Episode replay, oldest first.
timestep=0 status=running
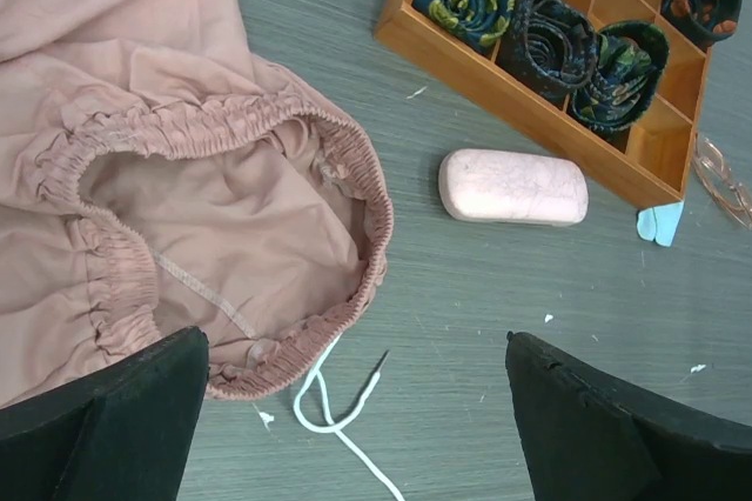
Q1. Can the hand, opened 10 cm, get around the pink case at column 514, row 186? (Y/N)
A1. Y

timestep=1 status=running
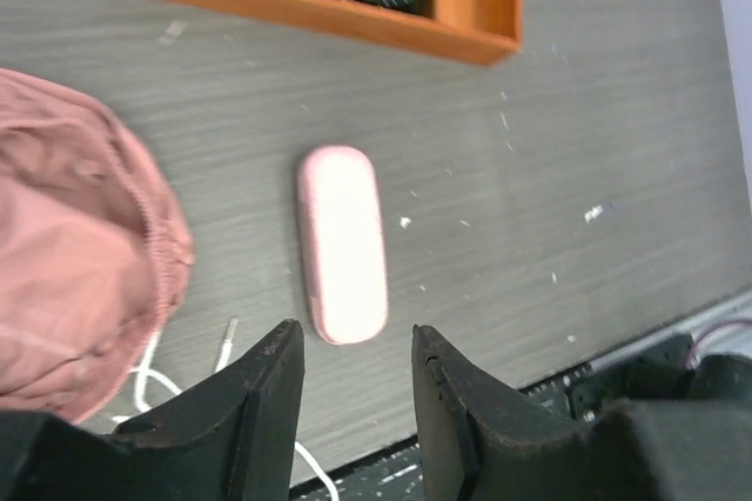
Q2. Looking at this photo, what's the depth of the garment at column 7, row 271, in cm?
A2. 32.9 cm

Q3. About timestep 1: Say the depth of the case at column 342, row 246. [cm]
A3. 40.1 cm

